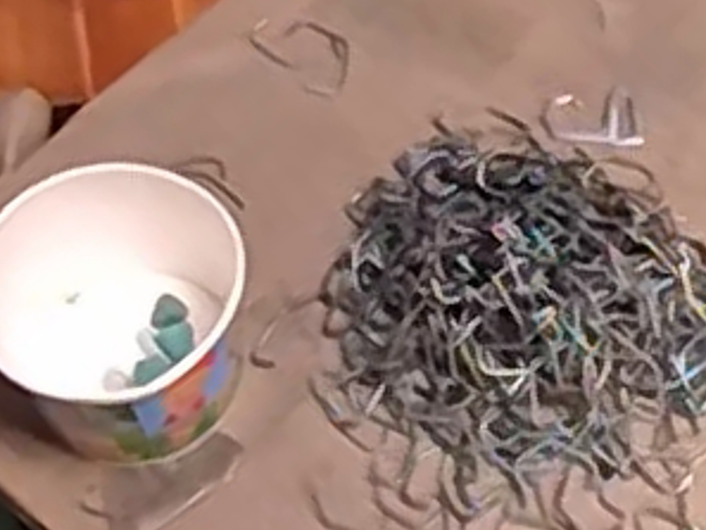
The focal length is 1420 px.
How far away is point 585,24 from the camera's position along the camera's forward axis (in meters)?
0.633

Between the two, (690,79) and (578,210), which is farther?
(690,79)

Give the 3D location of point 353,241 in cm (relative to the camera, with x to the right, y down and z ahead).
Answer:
(0.0, -1.0, 57.2)

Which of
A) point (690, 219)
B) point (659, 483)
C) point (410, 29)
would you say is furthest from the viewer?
point (410, 29)

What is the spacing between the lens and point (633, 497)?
0.518m

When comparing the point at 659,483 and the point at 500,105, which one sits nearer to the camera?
the point at 659,483

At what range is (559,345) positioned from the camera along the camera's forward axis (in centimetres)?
53.1

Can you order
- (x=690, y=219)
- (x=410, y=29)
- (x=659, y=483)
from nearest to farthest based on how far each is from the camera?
(x=659, y=483), (x=690, y=219), (x=410, y=29)

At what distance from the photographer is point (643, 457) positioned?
1.718 feet

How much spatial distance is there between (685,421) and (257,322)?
17.0 cm

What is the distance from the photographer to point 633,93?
2.014 feet

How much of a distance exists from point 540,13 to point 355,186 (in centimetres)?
12.4

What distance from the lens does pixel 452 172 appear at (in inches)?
23.03

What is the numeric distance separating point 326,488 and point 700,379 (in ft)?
0.483

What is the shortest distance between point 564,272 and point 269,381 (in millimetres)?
121

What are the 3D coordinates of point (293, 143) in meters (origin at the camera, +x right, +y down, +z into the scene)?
(-0.025, -0.052, 0.608)

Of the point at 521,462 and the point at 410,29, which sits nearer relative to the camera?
the point at 521,462

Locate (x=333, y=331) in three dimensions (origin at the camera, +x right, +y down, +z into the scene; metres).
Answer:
(-0.007, 0.026, 0.560)

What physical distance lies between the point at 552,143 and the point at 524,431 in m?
0.138

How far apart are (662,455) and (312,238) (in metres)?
0.163

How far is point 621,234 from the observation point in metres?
0.545

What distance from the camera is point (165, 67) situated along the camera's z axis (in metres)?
0.636

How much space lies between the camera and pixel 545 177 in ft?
1.844
